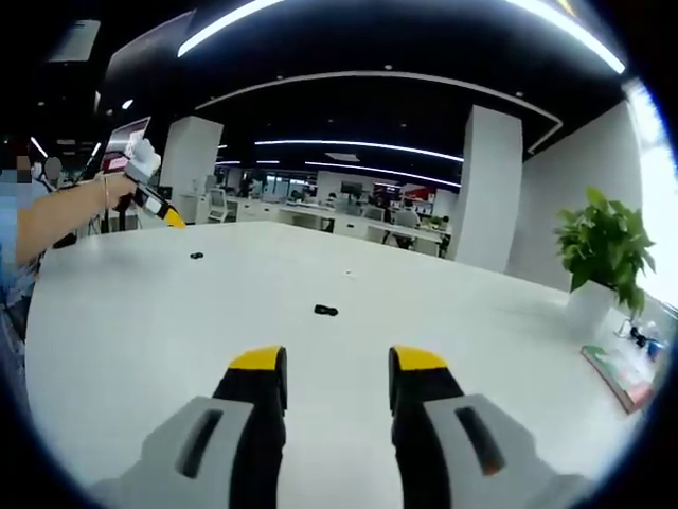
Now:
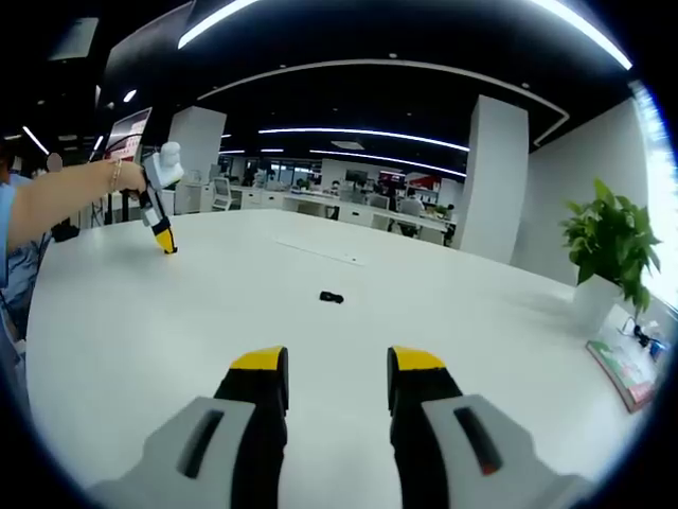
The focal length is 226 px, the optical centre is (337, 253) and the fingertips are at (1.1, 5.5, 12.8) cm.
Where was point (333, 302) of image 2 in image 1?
[328, 314]
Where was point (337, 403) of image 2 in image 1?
[334, 410]
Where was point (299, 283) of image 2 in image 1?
[293, 295]
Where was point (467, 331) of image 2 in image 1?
[460, 341]
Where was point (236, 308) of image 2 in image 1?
[233, 318]
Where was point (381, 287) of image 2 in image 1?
[375, 300]
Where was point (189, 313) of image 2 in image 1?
[186, 322]
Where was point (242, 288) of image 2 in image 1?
[238, 300]
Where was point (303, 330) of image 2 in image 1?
[299, 340]
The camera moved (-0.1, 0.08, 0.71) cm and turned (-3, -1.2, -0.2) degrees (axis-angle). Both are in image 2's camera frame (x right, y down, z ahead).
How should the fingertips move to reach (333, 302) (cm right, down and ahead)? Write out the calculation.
Same point in image 1: (328, 314)
Lens distortion: small
Corrected for the turn = (328, 314) rotated by (3, 1.2, 0.2) degrees = (333, 301)
Parallax in y = 301 - 302 = -1 px, too small to triangulate
Depth by eye ≈ 30.3 cm
Right of the camera = (x - centre x) × depth / focal length = (333 - 337) × 30.3 / 226 = -0.5 cm
Down from the camera = (y - centre y) × depth / focal length = (302 - 253) × 30.3 / 226 = 6.6 cm
From the fingertips = (right, down, depth) - fingertips = (-0.5, 6.6, 30.3) - (1.1, 5.5, 12.8) = (-1.6, 1.1, 17.5) cm
Is that point where the fingertips would close? no
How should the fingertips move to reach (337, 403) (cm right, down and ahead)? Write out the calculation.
Same point in image 1: (334, 410)
Lens distortion: too large to triangulate
Depth by eye ≈ 14.3 cm
Right of the camera ≈ 0.0 cm
Down from the camera ≈ 11.3 cm
From the fingertips = (right, down, depth) - fingertips = (0.0, 11.3, 14.3) - (1.1, 5.5, 12.8) = (-1.1, 5.8, 1.5) cm
Is that point where the fingertips would close? no
